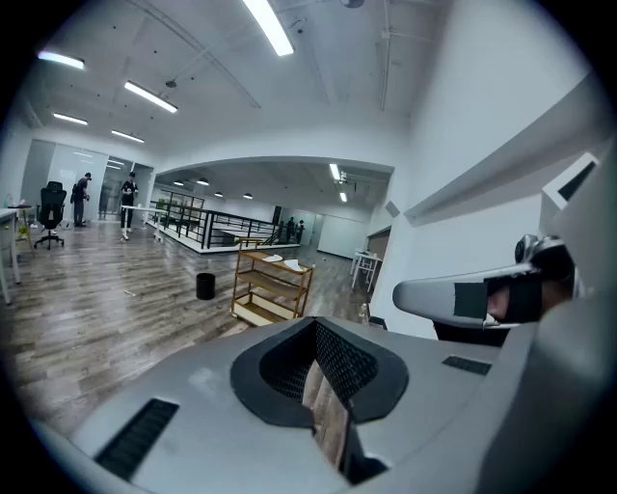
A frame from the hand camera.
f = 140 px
If I'm looking through this camera, how far away is the spot at pixel (292, 205)? Answer in m. Number only. 6.46
What is the depth value of the spot at pixel (219, 182)? Answer in m. Number only. 5.53
How far does the camera sit from the spot at pixel (360, 203)? Answer in m. Number only. 6.00
